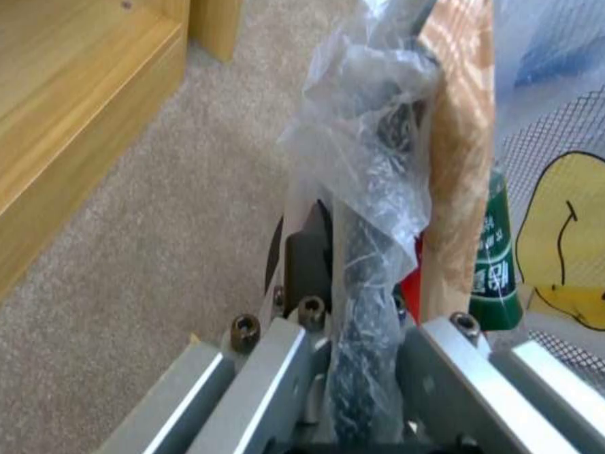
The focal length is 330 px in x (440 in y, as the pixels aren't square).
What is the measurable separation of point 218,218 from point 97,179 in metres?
0.167

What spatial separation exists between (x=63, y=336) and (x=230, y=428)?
1.322 feet

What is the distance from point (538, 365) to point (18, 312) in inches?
18.62

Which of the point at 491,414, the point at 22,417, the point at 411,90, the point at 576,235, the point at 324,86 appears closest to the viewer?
the point at 491,414

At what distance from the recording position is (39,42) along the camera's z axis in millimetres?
396

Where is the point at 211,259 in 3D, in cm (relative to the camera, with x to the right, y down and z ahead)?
(-13.1, 3.5, 47.4)

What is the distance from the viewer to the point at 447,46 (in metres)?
0.098

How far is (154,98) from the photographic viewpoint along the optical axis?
508 mm

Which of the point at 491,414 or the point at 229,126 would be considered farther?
the point at 229,126

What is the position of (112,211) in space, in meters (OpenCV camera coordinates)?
(-0.259, -0.016, 0.446)

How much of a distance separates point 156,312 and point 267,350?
1.250ft

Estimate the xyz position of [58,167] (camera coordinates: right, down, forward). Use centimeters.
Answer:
(-27.2, -5.0, 36.2)

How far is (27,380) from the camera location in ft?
1.125

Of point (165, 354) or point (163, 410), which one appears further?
point (165, 354)

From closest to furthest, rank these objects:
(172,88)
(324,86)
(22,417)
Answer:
1. (324,86)
2. (22,417)
3. (172,88)

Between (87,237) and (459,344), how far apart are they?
1.518ft

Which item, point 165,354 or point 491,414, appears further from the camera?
point 165,354

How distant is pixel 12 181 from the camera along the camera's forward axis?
1.066 ft

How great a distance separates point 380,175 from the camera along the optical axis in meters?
0.103

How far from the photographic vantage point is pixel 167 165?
503 mm

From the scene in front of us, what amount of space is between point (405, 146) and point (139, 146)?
0.490 meters

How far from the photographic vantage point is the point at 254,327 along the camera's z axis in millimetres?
103

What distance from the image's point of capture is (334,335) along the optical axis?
0.327 feet
